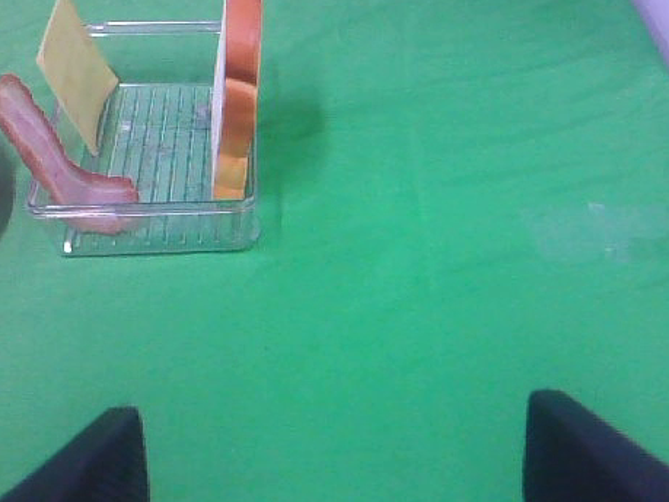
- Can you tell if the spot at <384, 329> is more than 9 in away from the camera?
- Yes.
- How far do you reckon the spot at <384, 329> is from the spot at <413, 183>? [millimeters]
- 125 mm.
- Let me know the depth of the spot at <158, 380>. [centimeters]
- 40.4 cm.
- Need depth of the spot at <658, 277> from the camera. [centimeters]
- 46.3 cm.
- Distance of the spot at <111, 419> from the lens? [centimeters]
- 10.9 cm.
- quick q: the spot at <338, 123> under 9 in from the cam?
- No.
